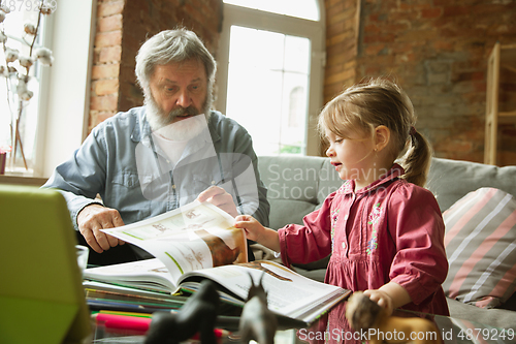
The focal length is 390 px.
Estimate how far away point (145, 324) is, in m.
0.508
